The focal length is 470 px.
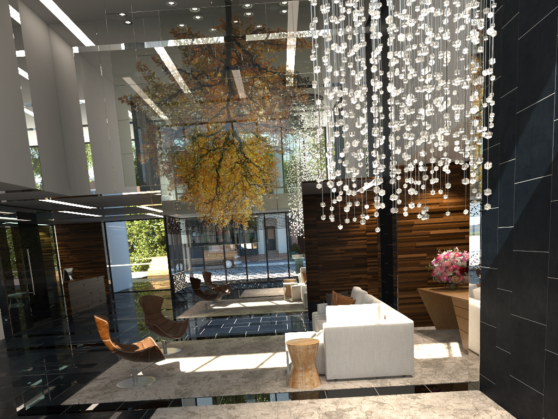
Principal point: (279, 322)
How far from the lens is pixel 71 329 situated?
10.5 meters

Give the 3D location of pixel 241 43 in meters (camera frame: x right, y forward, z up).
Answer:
(-0.64, 8.02, 4.76)

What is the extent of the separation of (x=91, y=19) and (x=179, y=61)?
88.3 inches

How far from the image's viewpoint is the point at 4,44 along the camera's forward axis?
7334 millimetres

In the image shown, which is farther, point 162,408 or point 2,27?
point 2,27

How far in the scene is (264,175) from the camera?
8395mm

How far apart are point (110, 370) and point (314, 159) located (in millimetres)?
5564

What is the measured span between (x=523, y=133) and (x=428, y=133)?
4.85 feet

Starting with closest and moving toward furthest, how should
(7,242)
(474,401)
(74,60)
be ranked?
(474,401) < (74,60) < (7,242)

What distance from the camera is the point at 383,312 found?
222 inches

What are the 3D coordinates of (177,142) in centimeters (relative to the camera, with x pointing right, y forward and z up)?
(-179, 831, 319)

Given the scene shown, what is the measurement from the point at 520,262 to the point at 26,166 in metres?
7.60

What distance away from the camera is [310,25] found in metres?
3.28

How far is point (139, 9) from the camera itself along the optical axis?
8483 mm

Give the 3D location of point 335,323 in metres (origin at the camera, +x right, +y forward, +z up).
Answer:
(0.67, 5.53, -0.01)

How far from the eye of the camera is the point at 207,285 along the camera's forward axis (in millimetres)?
9671

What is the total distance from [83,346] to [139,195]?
347cm

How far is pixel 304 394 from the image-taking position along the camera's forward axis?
17.0ft

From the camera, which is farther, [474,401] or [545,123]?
[474,401]

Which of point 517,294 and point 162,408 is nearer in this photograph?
point 517,294

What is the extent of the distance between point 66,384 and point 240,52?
6.13 metres

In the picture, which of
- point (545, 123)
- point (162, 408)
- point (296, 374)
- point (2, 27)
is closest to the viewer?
point (545, 123)

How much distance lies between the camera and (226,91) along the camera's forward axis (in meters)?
8.16
